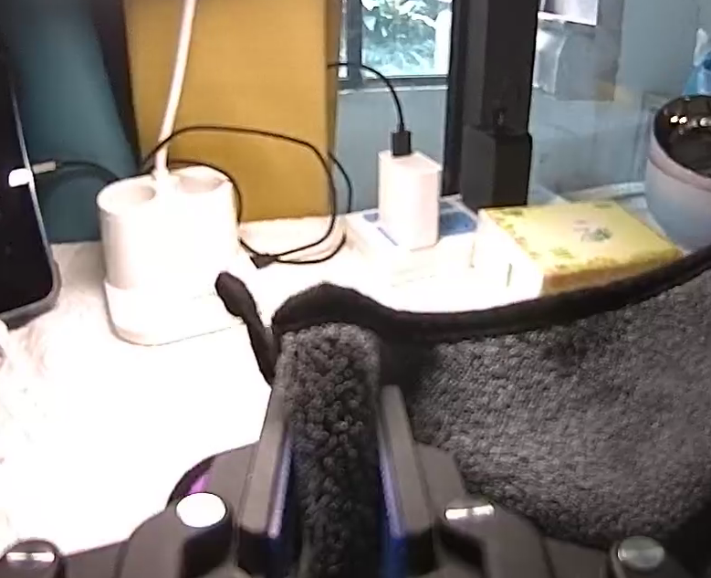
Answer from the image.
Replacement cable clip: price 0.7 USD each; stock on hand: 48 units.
Between the towel at 653,407 and the surface at 133,380, which is further from where the shot was taken? Reply in plain English. Answer: The surface at 133,380 is farther.
Say the depth of the surface at 52,228. Reply in plain English. Answer: The depth is 15.0 inches.
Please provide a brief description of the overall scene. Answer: A gripper is holding a piece of soft cloth above a table. Behind it are a white holder with round openings, several cables, a small white charger and a flat yellow package. A window with greenery outside is visible in the background.
what is distance between the surface at 569,259 and the towel at 653,407
Reply in plain English. Answer: Close to 7.6 inches.
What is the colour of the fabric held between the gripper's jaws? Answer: Dark grey
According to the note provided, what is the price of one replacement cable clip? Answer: 0.7 USD
Could you check which is nearer to the camera, the surface at 580,44 or the surface at 453,444? Reply in plain English. Answer: The surface at 453,444, it seems.
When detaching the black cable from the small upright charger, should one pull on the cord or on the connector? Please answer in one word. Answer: Connector
